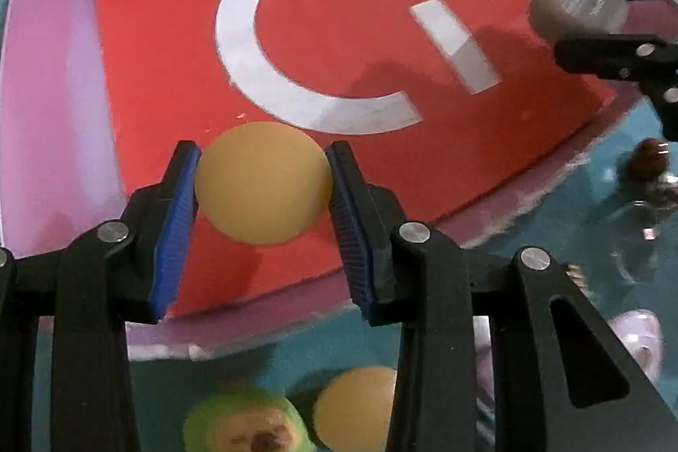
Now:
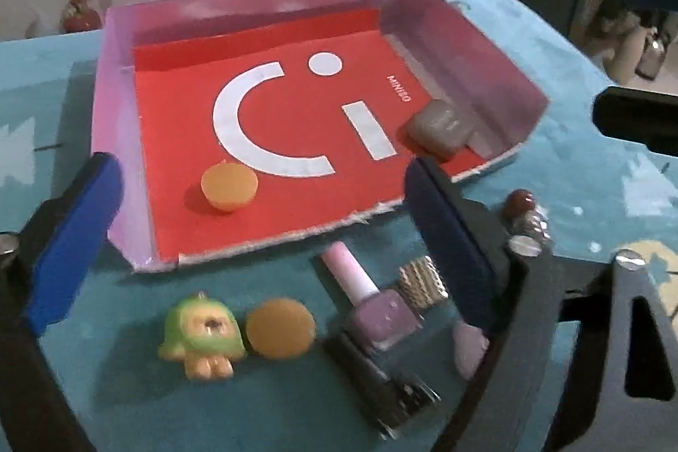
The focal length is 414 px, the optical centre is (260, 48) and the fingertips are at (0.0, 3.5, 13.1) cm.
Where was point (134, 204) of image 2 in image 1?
[99, 199]
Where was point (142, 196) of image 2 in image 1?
[113, 184]
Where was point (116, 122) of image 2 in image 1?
[67, 58]
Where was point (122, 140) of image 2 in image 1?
[76, 88]
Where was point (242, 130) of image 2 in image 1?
[265, 56]
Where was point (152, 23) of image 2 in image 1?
out of view
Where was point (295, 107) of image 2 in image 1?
[342, 11]
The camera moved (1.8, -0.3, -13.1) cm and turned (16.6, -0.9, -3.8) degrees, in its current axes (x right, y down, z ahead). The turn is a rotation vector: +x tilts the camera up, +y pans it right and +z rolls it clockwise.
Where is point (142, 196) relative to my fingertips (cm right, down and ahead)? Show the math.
In image 1: (113, 184)
Lens distortion: large, but it has little effect on this depth
Without the rotation = (113, 184) rotated by (-16.6, 0.9, 3.8) degrees = (84, 322)
Disparity in y = 322 - 196 = 126 px
Pixels from centre = 322 - 48 = 274 px
Depth = (focal length × move down - pixels from centre × move ahead) / disparity = (414 × (-0.3) - 274 × (-13.1)) / 126 = (-124.2 - (-3589.4)) / 126 = 3465.2 / 126 = 27.5 cm
Right of the camera ≈ -8.5 cm
Down from the camera ≈ 10.6 cm
From the fingertips = (right, down, depth) - fingertips = (-8.5, 10.6, 27.5) - (0.0, 3.5, 13.1) = (-8.5, 7.1, 14.4) cm
Would the fingertips close on that exact spot? no
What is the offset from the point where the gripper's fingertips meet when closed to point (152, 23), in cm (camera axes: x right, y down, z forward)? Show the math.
In image 1: out of view, so can't triangulate
Estimated depth ≈ 37.3 cm
Right of the camera ≈ -10.0 cm
Down from the camera ≈ -2.3 cm
From the fingertips = (right, down, depth) - fingertips = (-10.0, -2.3, 37.3) - (0.0, 3.5, 13.1) = (-10.0, -5.8, 24.2) cm
Would the fingertips close on that exact spot? no
